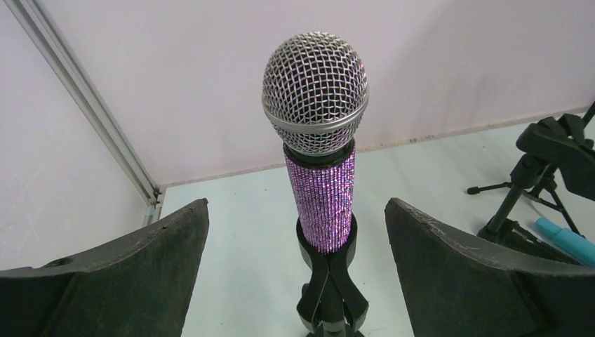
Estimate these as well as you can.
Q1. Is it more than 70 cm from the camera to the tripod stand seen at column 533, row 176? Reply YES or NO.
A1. NO

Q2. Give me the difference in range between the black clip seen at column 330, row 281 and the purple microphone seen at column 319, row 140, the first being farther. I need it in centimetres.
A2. 7.7

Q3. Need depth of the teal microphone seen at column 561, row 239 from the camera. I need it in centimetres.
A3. 50.2

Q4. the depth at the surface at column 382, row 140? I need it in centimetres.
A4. 75.7

